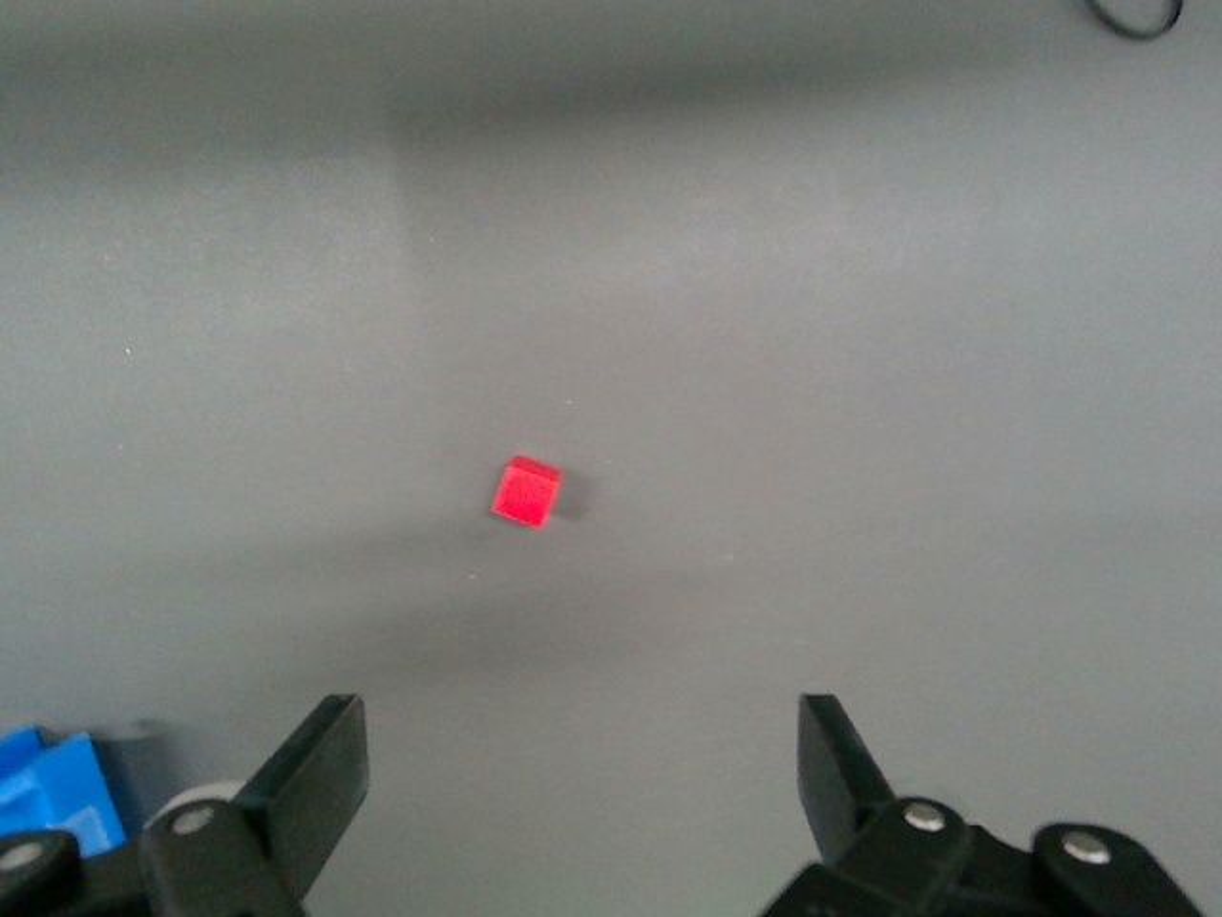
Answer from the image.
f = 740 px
How wide do my fingers need to spread to hold the red cube at (527, 488)? I need it in centimeters. Roughly is fine. Spell it out.
Answer: four centimetres
Quick one: depth of the red cube at (527, 488)? I need it in centimeters. Roughly is fine. Spell it out.
Answer: fifty-one centimetres
